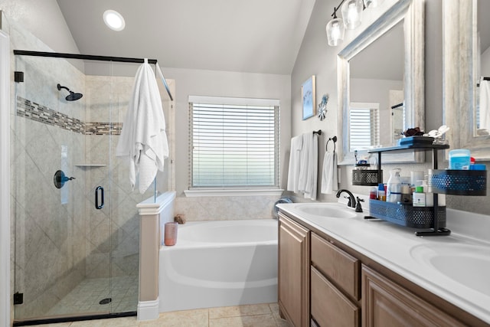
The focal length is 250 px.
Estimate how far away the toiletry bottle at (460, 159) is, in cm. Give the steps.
Endpoints: (448, 159), (470, 159)
True size ≈ 7.8 cm
Size in pixels = 470 − 448 = 22 px
Depth = focal length × true size / size in pixels = 250 × 7.8 / 22 = 88.6 cm
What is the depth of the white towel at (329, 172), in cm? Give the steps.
Endpoints: (329, 151), (329, 194)
True size ≈ 35.3 cm
Size in pixels = 194 − 151 = 43 px
Depth = focal length × true size / size in pixels = 250 × 35.3 / 43 = 205.2 cm
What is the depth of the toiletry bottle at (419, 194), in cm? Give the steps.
Endpoints: (418, 185), (419, 206)
True size ≈ 8.2 cm
Size in pixels = √((419 − 418)² + (206 − 185)²) = 21 px
Depth = focal length × true size / size in pixels = 250 × 8.2 / 21 = 97.6 cm
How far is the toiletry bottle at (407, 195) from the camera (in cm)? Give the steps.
Endpoints: (406, 184), (406, 204)
True size ≈ 8.9 cm
Size in pixels = 204 − 184 = 20 px
Depth = focal length × true size / size in pixels = 250 × 8.9 / 20 = 111.2 cm
